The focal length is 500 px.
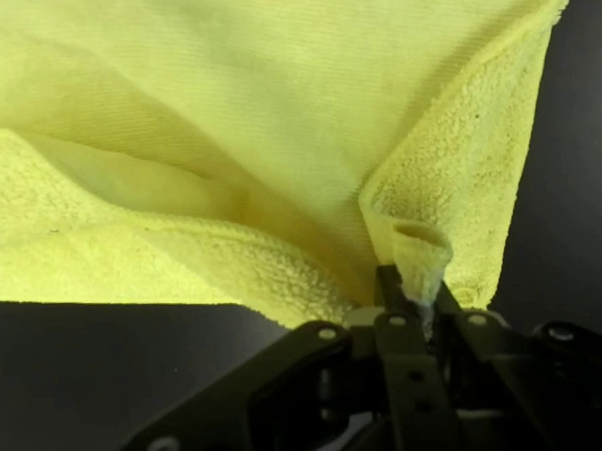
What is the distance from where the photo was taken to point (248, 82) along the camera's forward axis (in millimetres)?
198

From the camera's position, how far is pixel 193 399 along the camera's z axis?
98 millimetres

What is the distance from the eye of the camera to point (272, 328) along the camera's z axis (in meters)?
0.271

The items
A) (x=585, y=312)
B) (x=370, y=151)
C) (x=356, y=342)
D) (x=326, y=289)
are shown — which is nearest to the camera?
(x=356, y=342)

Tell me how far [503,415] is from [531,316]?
0.582 ft

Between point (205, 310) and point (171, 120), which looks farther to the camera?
point (205, 310)

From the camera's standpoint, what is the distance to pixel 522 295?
0.247 metres

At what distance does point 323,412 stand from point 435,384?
37 mm

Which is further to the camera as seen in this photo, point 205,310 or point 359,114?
point 205,310

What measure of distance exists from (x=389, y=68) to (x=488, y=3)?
4.0 cm

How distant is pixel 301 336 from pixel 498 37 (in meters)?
0.129

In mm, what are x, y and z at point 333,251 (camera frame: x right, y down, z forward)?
(14, 11, 210)

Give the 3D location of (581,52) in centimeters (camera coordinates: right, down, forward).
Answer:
(10.9, -6.7, 19.2)

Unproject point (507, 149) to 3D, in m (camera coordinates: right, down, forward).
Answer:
(0.085, -0.031, 0.203)

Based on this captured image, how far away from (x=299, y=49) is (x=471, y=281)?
129 millimetres

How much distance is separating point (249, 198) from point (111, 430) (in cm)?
21.0

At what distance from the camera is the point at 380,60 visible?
190 millimetres

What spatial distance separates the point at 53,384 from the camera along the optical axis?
1.030ft

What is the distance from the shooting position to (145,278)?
0.833ft

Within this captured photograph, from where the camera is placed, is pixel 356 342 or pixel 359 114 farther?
pixel 359 114

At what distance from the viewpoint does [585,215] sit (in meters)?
0.223

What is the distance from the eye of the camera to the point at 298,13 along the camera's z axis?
0.185 m

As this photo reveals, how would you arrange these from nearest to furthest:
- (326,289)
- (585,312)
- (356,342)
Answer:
1. (356,342)
2. (326,289)
3. (585,312)
